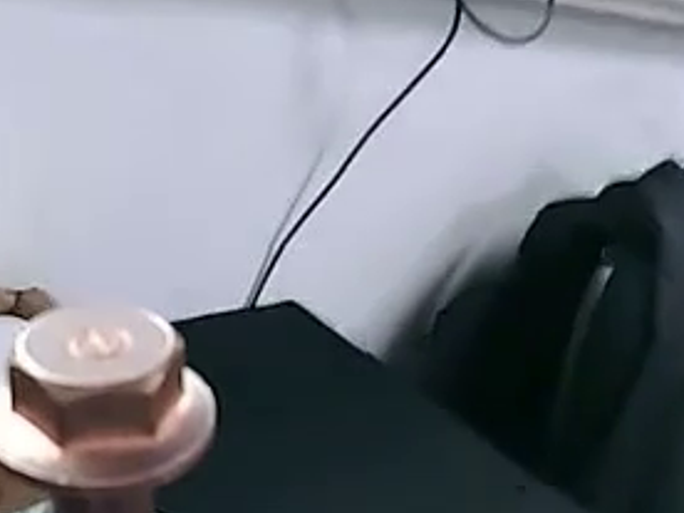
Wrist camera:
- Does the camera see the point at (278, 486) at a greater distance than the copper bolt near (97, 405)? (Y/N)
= Y
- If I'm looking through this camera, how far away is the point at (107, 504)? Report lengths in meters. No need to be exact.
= 0.11
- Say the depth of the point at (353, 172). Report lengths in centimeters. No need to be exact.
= 85
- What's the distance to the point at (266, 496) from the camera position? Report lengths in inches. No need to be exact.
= 24
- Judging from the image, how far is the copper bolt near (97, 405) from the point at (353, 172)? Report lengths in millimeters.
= 749
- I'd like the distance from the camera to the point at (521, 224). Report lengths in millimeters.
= 1087
